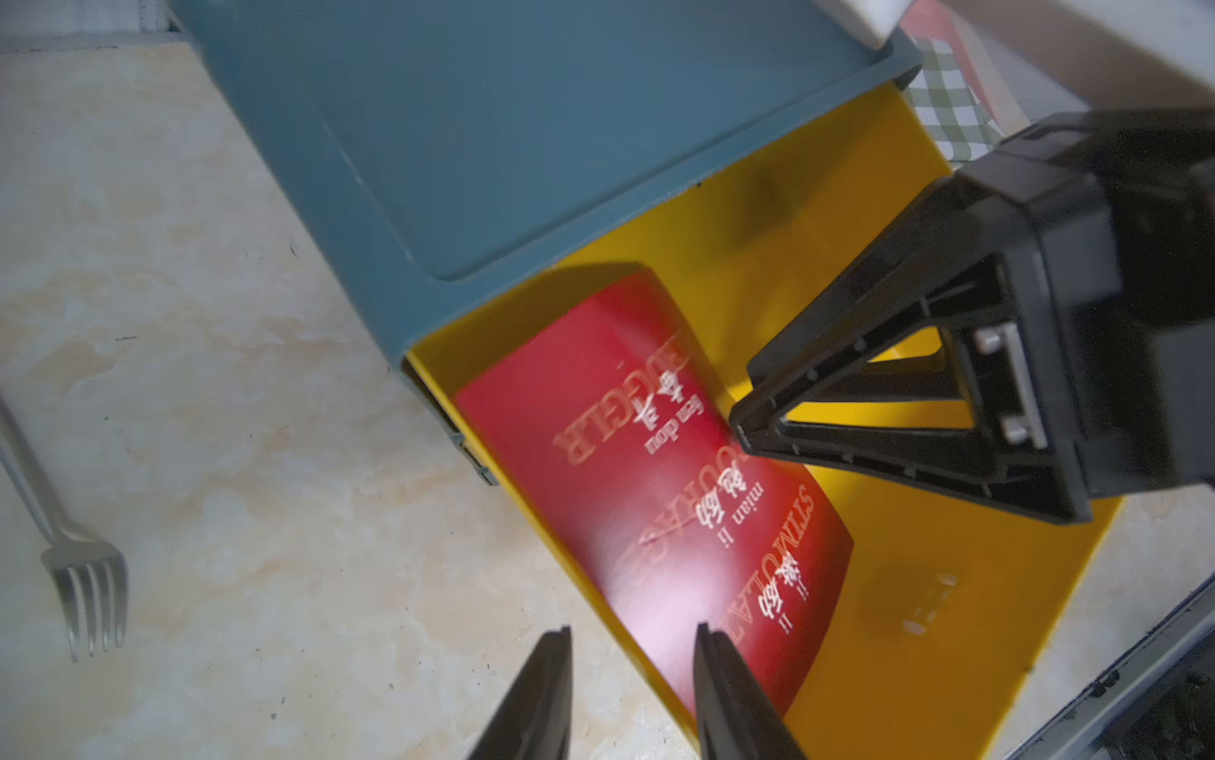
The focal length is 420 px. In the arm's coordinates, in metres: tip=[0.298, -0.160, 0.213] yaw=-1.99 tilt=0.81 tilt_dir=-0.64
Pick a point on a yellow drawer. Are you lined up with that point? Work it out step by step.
Yellow drawer: pixel (964, 576)
Where the gripper would land, going straight down: (618, 640)
Error right in the picture ≈ 0.133 m
Error up in the picture ≈ 0.011 m
Picture right, in the arm's axes = (cos(yaw), sin(yaw)) = (cos(-1.99), sin(-1.99)) = (-0.407, -0.913)
Picture up, in the arm's axes = (-sin(yaw), cos(yaw)) = (0.913, -0.407)
Move = error right * picture right + error up * picture up = 0.133 * (-0.407, -0.913) + 0.011 * (0.913, -0.407) = (-0.044, -0.126) m
Target = tip + move = (0.298, -0.160) + (-0.044, -0.126) = (0.254, -0.286) m
Distance to move = sqrt((-0.044)^2 + (-0.126)^2) = 0.133 m
Lined up (within 0.02 m)? 0.133 >= 0.02, so no
